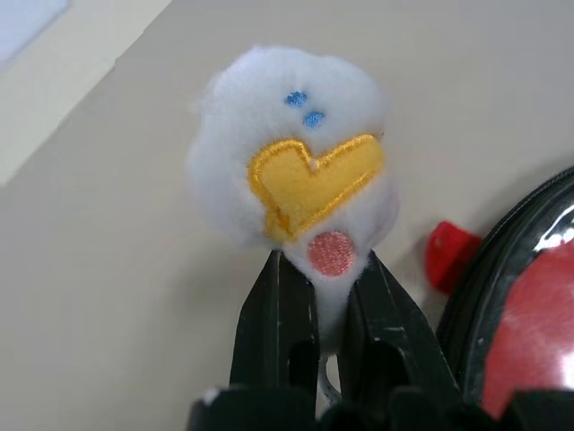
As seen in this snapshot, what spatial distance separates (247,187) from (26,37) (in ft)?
1.508

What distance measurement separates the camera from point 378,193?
7.6cm

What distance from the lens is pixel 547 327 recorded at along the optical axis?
11.2cm

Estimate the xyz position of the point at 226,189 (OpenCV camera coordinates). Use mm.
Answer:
(-14, -6, 77)

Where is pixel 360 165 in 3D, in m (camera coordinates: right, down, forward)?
(0.015, -0.011, 0.076)

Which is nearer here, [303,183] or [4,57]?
[303,183]

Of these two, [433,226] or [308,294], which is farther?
[433,226]

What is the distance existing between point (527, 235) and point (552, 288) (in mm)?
19

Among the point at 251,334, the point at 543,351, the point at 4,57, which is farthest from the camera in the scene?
the point at 4,57

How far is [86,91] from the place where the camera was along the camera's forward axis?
0.308 m

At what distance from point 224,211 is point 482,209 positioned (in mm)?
106

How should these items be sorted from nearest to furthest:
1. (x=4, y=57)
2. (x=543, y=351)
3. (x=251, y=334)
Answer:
(x=251, y=334) → (x=543, y=351) → (x=4, y=57)

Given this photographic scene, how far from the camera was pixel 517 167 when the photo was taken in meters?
0.137

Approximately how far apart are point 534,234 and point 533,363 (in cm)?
4.2

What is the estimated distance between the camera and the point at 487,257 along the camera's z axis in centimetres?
12.4

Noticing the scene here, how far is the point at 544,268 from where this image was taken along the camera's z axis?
118mm

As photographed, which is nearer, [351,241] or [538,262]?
[351,241]

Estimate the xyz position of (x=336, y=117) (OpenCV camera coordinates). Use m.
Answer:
(0.010, -0.022, 0.077)

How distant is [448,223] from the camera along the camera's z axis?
0.135m

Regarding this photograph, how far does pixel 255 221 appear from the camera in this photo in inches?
3.02

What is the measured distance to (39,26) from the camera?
1.281ft

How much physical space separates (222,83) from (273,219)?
34 mm
